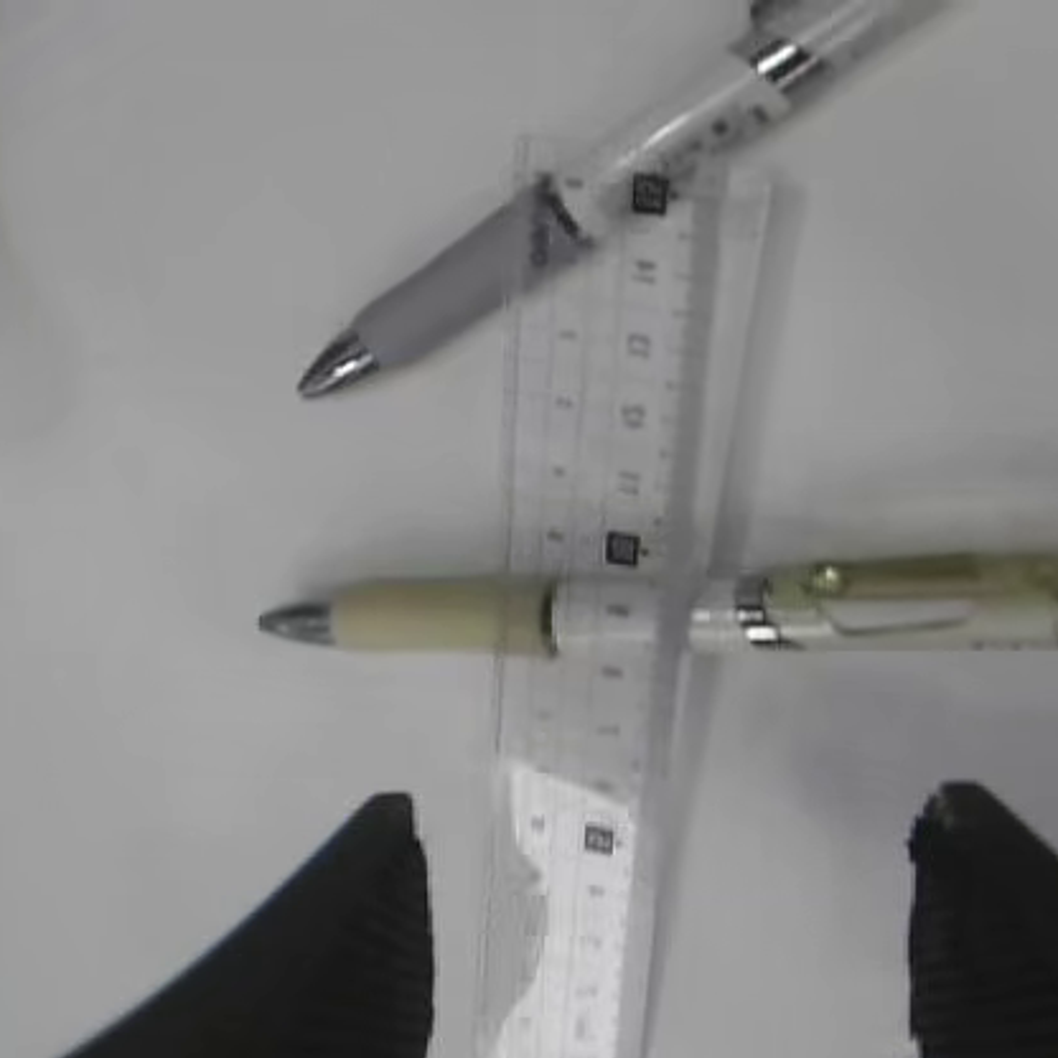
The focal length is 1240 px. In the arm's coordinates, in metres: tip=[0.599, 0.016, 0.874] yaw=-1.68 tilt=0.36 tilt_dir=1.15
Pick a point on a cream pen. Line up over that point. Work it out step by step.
Cream pen: at (723, 611)
Spot straight below the gripper: (816, 587)
Error right in the picture ≈ -0.014 m
Error up in the picture ≈ -0.007 m
Picture right, in the arm's axes = (cos(yaw), sin(yaw)) = (cos(-1.68), sin(-1.68)) = (-0.109, -0.994)
Picture up, in the arm's axes = (-sin(yaw), cos(yaw)) = (0.994, -0.109)
Move = error right × picture right + error up × picture up = -0.014 × (-0.109, -0.994) + (-0.007) × (0.994, -0.109) = (-0.005, 0.015) m
New position = tip + move = (0.599, 0.016) + (-0.005, 0.015) = (0.594, 0.031) m
Length of the move = √((-0.005)² + 0.015²) = 0.016 m
Lined up already (within 0.02 m)? 0.016 < 0.02, so yes
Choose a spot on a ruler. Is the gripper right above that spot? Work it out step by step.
Ruler: at (609, 766)
Spot straight below the gripper: (816, 587)
Error right in the picture ≈ -0.033 m
Error up in the picture ≈ -0.036 m
Picture right, in the arm's axes = (cos(yaw), sin(yaw)) = (cos(-1.68), sin(-1.68)) = (-0.109, -0.994)
Picture up, in the arm's axes = (-sin(yaw), cos(yaw)) = (0.994, -0.109)
Move = error right × picture right + error up × picture up = -0.033 × (-0.109, -0.994) + (-0.036) × (0.994, -0.109) = (-0.032, 0.037) m
New position = tip + move = (0.599, 0.016) + (-0.032, 0.037) = (0.567, 0.053) m
Length of the move = √((-0.032)² + 0.037²) = 0.049 m
Lined up (within 0.02 m)? 0.049 ≥ 0.02, so no
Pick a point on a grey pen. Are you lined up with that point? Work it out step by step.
Grey pen: at (593, 207)
Spot straight below the gripper: (816, 587)
Error right in the picture ≈ -0.038 m
Error up in the picture ≈ 0.054 m
Picture right, in the arm's axes = (cos(yaw), sin(yaw)) = (cos(-1.68), sin(-1.68)) = (-0.109, -0.994)
Picture up, in the arm's axes = (-sin(yaw), cos(yaw)) = (0.994, -0.109)
Move = error right × picture right + error up × picture up = -0.038 × (-0.109, -0.994) + 0.054 × (0.994, -0.109) = (0.058, 0.032) m
New position = tip + move = (0.599, 0.016) + (0.058, 0.032) = (0.657, 0.048) m
Length of the move = √(0.058² + 0.032²) = 0.066 m
Lined up (within 0.02 m)? 0.066 ≥ 0.02, so no
